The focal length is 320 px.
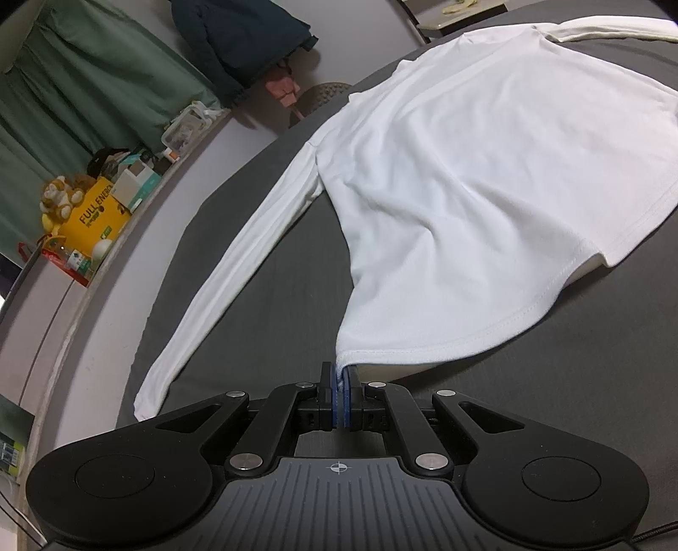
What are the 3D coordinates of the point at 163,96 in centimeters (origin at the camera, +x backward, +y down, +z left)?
(-110.9, -94.3, 81.7)

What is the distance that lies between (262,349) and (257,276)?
111 mm

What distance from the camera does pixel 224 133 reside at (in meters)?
1.25

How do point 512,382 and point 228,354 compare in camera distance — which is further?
point 228,354

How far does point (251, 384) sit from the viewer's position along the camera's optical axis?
0.26 m

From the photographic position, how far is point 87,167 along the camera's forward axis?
3.730 ft

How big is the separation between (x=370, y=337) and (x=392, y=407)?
0.11 metres

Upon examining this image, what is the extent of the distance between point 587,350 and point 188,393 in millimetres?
351

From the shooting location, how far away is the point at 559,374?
126 millimetres

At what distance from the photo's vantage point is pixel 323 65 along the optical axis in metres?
1.42

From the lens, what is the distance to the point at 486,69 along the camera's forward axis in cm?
32.4

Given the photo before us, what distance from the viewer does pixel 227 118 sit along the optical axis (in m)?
1.29

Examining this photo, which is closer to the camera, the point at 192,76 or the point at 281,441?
the point at 281,441

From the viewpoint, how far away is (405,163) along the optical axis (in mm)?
296

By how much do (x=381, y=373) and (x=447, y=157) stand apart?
0.21m

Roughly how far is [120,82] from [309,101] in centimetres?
102.6

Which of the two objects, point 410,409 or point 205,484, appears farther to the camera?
point 410,409

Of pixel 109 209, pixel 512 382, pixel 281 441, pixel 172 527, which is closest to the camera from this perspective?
pixel 172 527

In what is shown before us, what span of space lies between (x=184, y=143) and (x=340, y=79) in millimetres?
912

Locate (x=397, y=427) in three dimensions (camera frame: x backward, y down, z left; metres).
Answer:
(-0.078, 0.033, -0.015)

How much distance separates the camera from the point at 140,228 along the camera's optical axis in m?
0.76

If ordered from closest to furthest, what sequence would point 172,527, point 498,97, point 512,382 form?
point 172,527
point 512,382
point 498,97

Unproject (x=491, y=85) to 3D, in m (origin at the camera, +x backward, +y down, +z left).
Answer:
(-0.291, -0.257, -0.182)
